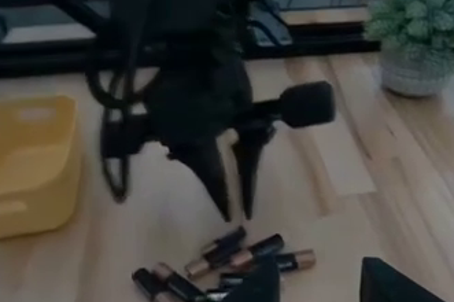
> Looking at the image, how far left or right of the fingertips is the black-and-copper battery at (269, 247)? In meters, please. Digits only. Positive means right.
-0.011
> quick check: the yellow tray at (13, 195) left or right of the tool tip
left
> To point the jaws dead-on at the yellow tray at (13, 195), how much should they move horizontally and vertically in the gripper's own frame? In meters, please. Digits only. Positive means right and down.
(-0.215, 0.063)
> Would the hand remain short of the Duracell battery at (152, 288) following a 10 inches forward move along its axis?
No
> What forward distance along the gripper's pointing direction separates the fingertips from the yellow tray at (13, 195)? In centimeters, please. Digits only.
23.8
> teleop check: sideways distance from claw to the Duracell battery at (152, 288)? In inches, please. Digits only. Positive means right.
-3.9
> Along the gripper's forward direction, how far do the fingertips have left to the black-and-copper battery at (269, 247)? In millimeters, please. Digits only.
240
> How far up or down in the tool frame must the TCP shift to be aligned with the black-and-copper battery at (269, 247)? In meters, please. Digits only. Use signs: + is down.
0.109
